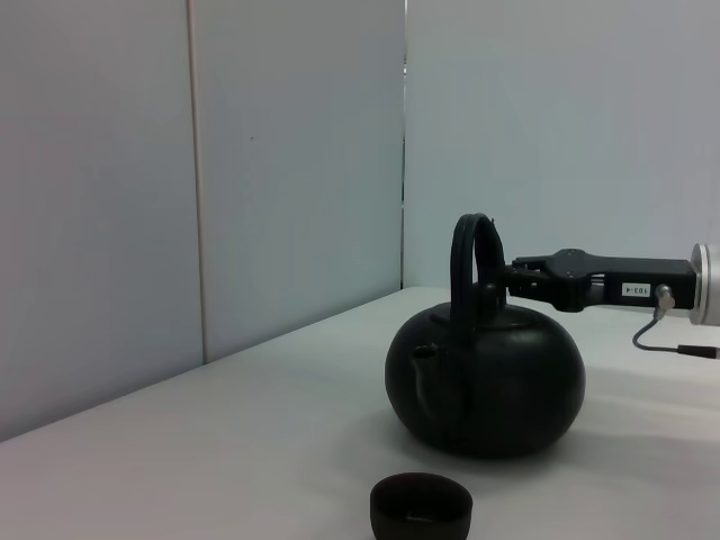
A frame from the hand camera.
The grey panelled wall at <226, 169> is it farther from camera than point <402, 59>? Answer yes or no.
No.

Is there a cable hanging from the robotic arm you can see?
Yes, a short thin one.

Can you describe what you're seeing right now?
A black robotic gripper reaches in from the right to the lid area of a round black teapot, with a small dark cup in front of it on a white surface surrounded by pale panels.

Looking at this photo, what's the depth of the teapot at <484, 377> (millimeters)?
The depth is 410 mm.

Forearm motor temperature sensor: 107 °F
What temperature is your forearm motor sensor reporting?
107 °F

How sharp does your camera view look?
Fairly sharp, slightly soft

